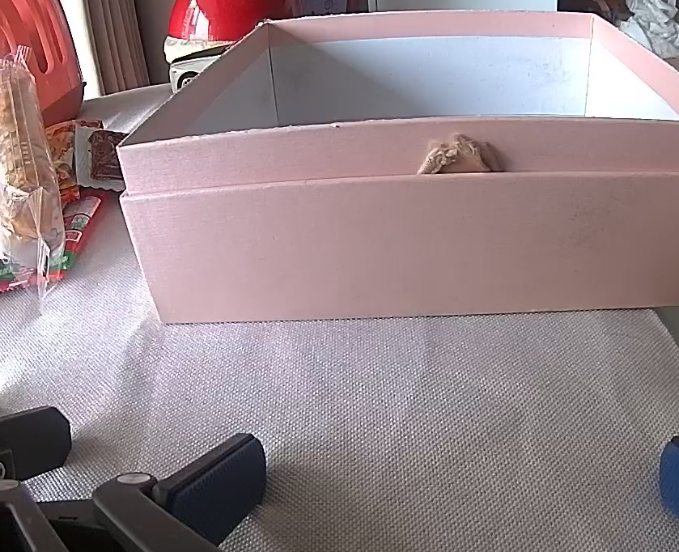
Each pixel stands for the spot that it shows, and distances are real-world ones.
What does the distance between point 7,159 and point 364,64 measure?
20.7 centimetres

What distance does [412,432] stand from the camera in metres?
0.159

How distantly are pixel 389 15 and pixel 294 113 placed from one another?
0.081 m

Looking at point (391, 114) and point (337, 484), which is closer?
point (337, 484)

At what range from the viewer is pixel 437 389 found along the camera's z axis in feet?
0.560

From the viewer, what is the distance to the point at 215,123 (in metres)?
0.242

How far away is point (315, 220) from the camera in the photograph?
0.183m

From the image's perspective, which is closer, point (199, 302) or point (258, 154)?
point (258, 154)

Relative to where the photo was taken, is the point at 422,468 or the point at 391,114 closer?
the point at 422,468

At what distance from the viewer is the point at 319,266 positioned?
192 millimetres

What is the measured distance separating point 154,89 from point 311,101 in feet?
0.643

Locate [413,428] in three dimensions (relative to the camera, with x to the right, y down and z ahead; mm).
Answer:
(20, 42, 161)

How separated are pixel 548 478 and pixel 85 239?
235mm

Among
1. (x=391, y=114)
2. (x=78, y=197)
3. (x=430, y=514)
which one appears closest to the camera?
(x=430, y=514)

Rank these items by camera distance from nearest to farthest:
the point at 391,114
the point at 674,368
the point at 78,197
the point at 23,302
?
the point at 674,368 → the point at 23,302 → the point at 78,197 → the point at 391,114

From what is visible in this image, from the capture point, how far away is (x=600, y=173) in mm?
163

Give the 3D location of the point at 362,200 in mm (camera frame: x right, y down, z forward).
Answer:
(7, -22, 178)

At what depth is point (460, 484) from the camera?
0.143m

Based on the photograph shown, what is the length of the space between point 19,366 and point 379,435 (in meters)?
0.143

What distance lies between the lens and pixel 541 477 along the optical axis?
5.53 inches

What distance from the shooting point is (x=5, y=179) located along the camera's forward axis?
0.240 m

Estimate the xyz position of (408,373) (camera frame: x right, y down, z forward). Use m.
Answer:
(0.020, 0.029, 0.178)

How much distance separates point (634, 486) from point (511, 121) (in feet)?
0.346
